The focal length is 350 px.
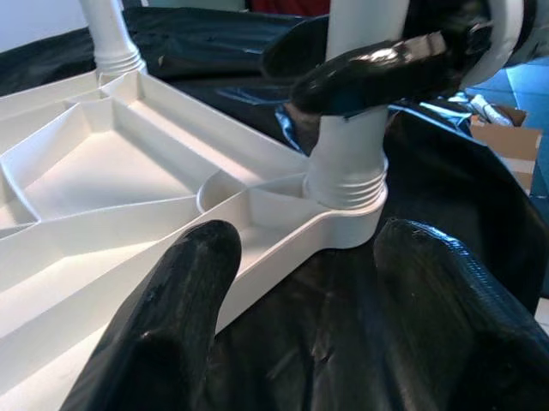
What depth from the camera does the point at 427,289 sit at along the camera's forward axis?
0.237 ft

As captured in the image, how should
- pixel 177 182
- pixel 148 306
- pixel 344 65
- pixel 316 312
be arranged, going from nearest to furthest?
1. pixel 148 306
2. pixel 344 65
3. pixel 316 312
4. pixel 177 182

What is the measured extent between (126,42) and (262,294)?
30.9 centimetres

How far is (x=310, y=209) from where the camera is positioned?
205mm

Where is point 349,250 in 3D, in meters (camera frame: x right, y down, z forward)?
(0.044, 0.028, 0.212)

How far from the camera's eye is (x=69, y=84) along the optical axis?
330 mm

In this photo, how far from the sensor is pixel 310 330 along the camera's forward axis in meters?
0.176

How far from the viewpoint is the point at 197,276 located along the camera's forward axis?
7.2 cm

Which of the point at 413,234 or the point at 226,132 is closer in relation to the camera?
the point at 413,234

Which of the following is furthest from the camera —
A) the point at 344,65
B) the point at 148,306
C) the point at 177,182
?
the point at 177,182

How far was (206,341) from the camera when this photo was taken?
0.241ft

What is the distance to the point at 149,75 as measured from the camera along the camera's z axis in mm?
381

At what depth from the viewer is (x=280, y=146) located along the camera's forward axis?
0.805ft

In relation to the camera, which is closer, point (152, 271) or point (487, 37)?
point (152, 271)

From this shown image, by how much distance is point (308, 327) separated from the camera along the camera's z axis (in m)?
0.177

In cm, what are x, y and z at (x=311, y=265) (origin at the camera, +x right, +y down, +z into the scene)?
(2.0, 3.5, 20.4)

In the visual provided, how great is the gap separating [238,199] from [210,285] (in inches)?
5.31

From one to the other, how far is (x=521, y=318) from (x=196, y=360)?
0.191ft

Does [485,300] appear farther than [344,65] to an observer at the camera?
No

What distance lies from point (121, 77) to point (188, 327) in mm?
352

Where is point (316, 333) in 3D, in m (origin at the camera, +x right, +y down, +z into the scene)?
(0.020, 0.064, 0.174)

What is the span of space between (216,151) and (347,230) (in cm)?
14.1

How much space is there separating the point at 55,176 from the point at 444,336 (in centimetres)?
29.3
